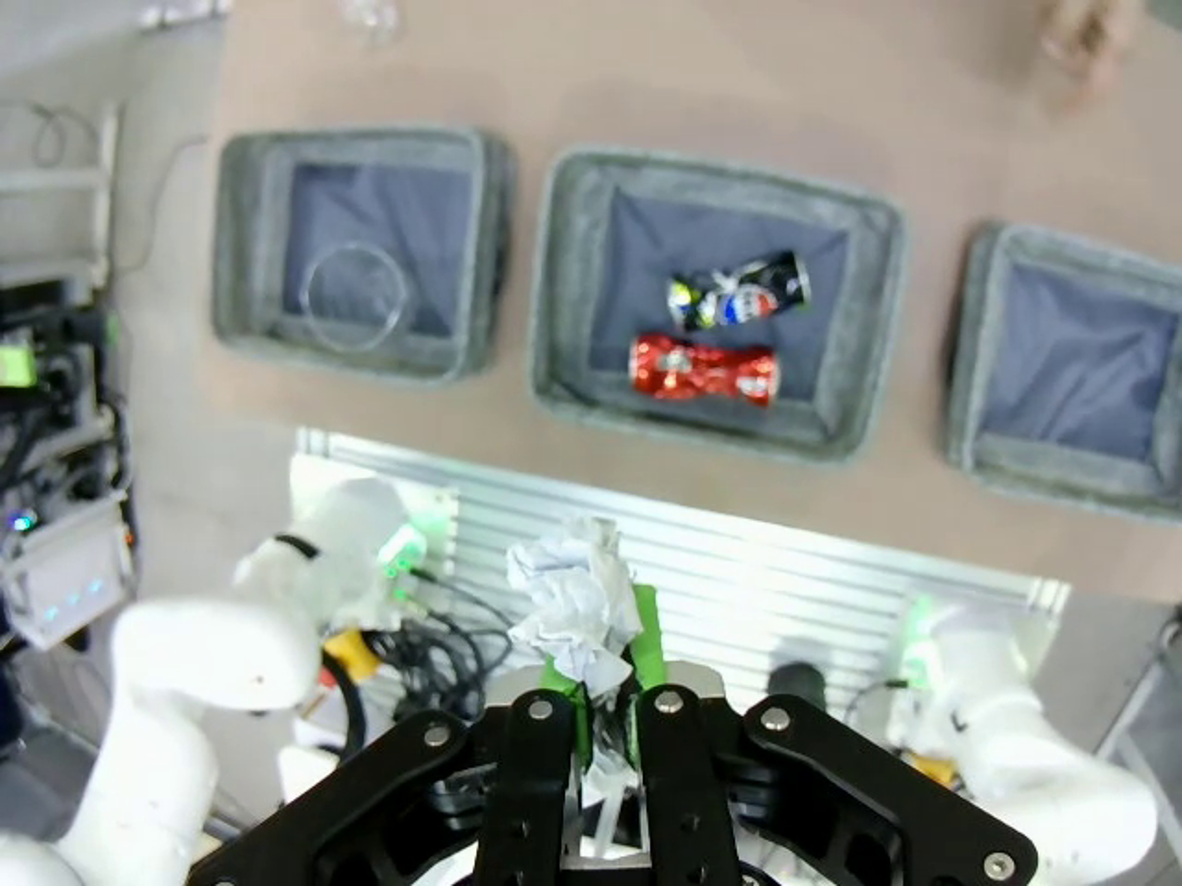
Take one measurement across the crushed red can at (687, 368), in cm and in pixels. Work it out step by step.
Actual size ≈ 12.2 cm
Opposite edges: (631, 363), (778, 377)
Size in pixels = √((778 - 631)² + (377 - 363)²) = 148 px
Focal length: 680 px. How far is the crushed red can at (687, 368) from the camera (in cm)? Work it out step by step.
Depth = focal length · actual size / size in pixels = 680 · 12.2 / 148 = 56.1 cm
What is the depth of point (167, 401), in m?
1.892
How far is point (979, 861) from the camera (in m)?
0.067
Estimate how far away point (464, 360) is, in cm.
56.0
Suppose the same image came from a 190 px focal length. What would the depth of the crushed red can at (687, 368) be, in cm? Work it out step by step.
Depth = focal length · actual size / size in pixels = 190 · 12.2 / 148 = 15.7 cm
